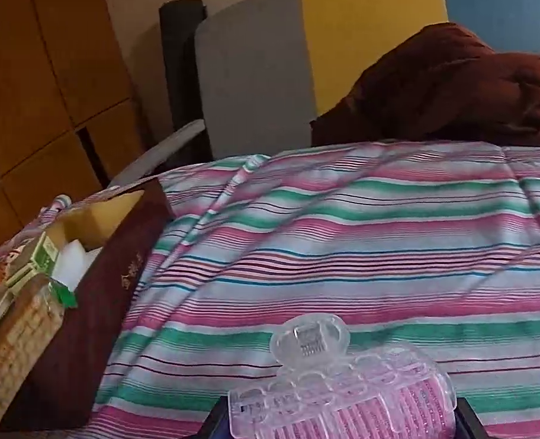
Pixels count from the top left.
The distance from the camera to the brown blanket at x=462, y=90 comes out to 344 millimetres.
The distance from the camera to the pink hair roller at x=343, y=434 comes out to 83 millimetres.
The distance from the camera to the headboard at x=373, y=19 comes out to 846 millimetres.
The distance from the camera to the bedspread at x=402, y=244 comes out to 255 millimetres.
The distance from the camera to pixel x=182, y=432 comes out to 164 millimetres.
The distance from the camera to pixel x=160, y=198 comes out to 383 millimetres.
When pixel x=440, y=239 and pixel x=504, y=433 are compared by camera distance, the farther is pixel x=440, y=239.
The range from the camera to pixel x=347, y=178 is 373 millimetres.
